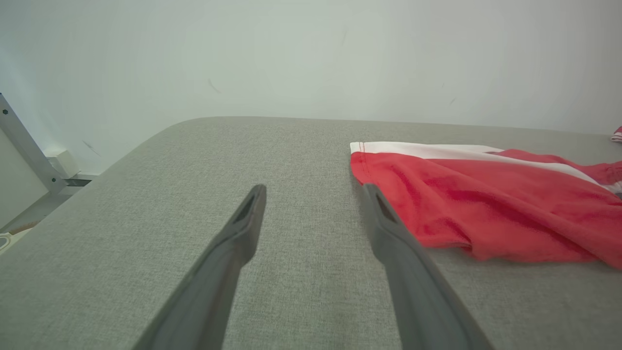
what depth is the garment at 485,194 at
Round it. Approximately 20 centimeters.
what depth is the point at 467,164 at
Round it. Approximately 25 centimeters.
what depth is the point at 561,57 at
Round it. Approximately 48 centimeters.
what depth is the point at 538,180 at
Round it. Approximately 22 centimeters.
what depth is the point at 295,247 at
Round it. Approximately 20 centimeters.
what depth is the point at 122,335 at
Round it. Approximately 15 centimeters.
